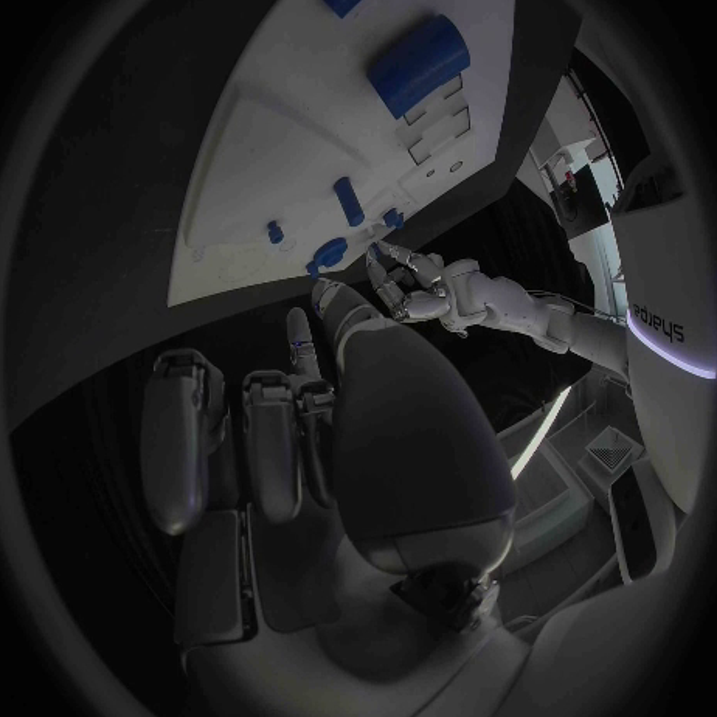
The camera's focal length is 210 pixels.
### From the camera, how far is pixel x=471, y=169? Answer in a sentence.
From where the picture was taken, pixel x=471, y=169 is about 269 millimetres away.

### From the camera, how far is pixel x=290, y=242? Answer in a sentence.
From where the picture was taken, pixel x=290, y=242 is about 243 millimetres away.

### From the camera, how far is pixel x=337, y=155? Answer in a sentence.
From where the picture was taken, pixel x=337, y=155 is about 135 millimetres away.

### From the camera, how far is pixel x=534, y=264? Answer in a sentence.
From where the picture was taken, pixel x=534, y=264 is about 1063 millimetres away.

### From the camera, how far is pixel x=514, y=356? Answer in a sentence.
From where the picture was taken, pixel x=514, y=356 is about 1090 millimetres away.

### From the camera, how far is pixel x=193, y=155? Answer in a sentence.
From where the picture was taken, pixel x=193, y=155 is about 80 millimetres away.

